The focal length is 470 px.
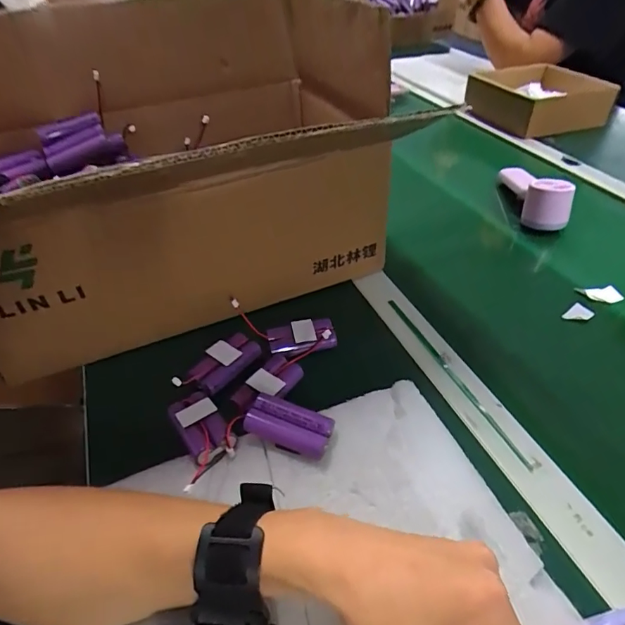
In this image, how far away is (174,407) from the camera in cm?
39.0

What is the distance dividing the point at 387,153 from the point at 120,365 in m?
0.331

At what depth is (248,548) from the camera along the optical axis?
24.5 cm

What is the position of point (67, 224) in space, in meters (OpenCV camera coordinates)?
(-0.187, -0.068, 0.356)

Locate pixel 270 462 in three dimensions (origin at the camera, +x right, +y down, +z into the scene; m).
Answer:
(-0.032, 0.116, 0.360)

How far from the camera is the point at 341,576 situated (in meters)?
0.232

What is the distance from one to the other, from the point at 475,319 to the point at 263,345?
0.386 meters

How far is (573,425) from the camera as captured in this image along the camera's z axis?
724 mm

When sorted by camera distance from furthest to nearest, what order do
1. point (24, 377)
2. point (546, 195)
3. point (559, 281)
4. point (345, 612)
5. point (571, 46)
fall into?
point (571, 46)
point (559, 281)
point (546, 195)
point (24, 377)
point (345, 612)

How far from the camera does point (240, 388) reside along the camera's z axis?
16.04 inches

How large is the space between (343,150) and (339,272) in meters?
0.143

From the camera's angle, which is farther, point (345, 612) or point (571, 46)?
point (571, 46)

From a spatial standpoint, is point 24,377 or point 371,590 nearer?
point 371,590

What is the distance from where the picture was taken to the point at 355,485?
345 mm

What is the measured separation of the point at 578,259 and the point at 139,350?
1.900ft

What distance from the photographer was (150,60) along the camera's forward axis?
0.469 meters

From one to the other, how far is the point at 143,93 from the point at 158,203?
0.967ft

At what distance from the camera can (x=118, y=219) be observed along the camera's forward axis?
37.4cm

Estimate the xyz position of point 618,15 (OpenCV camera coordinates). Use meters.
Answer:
(0.678, -0.657, 1.032)

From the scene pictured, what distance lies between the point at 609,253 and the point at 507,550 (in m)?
0.480

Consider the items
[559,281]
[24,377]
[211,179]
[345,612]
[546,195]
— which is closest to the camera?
[345,612]

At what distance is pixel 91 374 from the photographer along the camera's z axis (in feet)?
1.472

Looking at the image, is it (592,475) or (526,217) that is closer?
(526,217)
